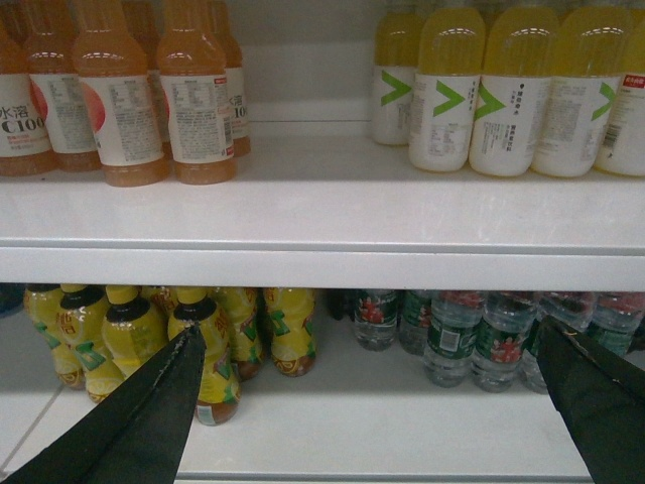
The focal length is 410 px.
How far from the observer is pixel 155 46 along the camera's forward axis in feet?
1.293

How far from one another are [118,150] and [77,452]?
38.7cm

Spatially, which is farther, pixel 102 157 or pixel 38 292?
pixel 38 292

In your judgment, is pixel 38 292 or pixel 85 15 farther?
pixel 38 292

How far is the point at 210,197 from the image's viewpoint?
38.2cm

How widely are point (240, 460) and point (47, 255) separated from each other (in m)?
0.313

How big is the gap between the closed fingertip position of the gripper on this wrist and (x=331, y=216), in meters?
0.250

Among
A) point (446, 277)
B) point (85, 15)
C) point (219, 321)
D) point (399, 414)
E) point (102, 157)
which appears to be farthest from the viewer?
point (399, 414)

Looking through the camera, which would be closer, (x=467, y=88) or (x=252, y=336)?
(x=467, y=88)

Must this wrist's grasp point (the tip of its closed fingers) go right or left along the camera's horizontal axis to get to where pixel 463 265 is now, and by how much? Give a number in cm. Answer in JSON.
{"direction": "right", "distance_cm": 9.0}

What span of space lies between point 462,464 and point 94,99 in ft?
1.781

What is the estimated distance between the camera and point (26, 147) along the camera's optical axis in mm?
434

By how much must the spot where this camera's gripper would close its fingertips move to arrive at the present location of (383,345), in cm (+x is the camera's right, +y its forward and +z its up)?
(7.3, 51.9, -12.1)

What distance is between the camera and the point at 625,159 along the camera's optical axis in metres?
0.420

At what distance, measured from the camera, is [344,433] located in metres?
0.505

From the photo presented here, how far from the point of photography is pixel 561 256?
300 mm

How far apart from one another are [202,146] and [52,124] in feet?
0.582

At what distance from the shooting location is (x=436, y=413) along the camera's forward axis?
0.528 meters

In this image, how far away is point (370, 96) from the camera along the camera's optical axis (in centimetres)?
56.2

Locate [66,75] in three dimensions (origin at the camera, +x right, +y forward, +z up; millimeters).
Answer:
(-268, 412, 180)

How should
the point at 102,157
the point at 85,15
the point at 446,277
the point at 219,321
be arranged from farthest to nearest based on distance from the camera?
the point at 219,321, the point at 102,157, the point at 85,15, the point at 446,277

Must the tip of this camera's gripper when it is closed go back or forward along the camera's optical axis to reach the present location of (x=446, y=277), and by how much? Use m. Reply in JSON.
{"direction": "forward", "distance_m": 0.205}

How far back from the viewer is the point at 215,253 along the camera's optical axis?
30.2cm

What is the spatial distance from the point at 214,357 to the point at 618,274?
390mm

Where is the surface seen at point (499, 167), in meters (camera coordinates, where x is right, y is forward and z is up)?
(0.175, 0.419, 0.087)

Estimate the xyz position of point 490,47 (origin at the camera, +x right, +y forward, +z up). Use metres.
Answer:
(0.153, 0.386, 0.195)

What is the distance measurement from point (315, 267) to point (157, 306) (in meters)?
0.257
